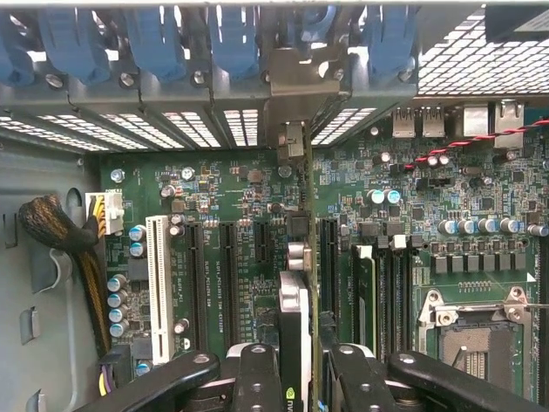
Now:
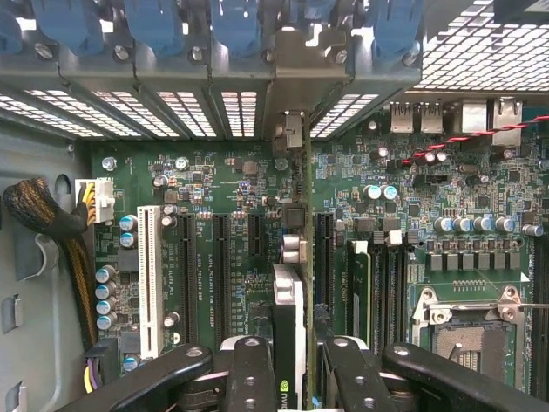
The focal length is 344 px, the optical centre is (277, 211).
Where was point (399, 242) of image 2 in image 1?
[403, 246]
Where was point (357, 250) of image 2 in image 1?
[362, 255]
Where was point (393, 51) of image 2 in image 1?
[389, 68]
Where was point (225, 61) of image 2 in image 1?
[226, 84]
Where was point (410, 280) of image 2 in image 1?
[415, 283]
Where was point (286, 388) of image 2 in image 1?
[292, 396]
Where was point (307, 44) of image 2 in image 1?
[304, 62]
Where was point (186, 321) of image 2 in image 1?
[195, 327]
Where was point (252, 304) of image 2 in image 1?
[259, 309]
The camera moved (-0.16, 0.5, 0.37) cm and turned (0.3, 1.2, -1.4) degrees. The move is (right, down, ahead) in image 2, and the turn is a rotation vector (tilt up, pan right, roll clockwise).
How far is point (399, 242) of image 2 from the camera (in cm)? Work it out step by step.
Match in image 1: (403, 246)
Lens distortion: small
With the camera's turn undone = (403, 246) rotated by (-0.3, -1.2, 1.4) degrees = (394, 251)
Disparity in y = 251 - 242 = 9 px, too small to triangulate
Estimated depth ≈ 19.6 cm
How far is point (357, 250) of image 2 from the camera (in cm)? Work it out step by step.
Match in image 1: (362, 255)
Lens distortion: small
With the camera's turn undone = (362, 255) rotated by (-0.3, -1.2, 1.4) degrees = (353, 259)
Disparity in y = 259 - 250 = 9 px, too small to triangulate
Estimated depth ≈ 19.3 cm
